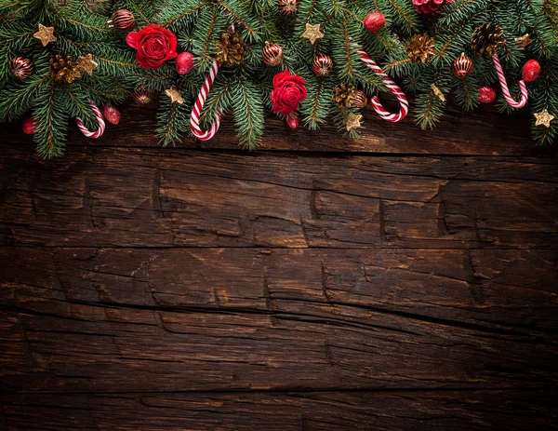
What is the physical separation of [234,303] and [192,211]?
0.23m

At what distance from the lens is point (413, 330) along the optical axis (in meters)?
1.24

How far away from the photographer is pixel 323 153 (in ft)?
3.90

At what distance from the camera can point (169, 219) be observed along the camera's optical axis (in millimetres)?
1172

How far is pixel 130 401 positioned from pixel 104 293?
0.86 feet

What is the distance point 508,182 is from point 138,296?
89 cm

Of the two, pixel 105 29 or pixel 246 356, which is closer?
pixel 105 29

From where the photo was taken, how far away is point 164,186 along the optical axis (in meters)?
1.17

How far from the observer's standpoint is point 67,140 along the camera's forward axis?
1140 millimetres

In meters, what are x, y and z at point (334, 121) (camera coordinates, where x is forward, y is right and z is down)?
(1.15, 0.12, -0.21)

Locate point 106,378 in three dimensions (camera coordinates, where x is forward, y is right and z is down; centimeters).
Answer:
(120, -39, 37)

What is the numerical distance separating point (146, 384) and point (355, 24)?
909 millimetres

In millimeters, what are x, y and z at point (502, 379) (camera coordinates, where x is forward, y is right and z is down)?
(1265, 539, 394)

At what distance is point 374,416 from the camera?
4.13 ft

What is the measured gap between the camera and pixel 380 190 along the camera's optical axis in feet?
3.95

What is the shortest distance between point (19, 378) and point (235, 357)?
0.49 m

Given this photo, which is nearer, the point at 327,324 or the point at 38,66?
the point at 38,66

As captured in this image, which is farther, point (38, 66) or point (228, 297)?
point (228, 297)

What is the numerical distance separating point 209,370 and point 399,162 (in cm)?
65

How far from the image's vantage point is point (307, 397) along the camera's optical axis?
4.07ft

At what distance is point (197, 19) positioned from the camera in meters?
1.03
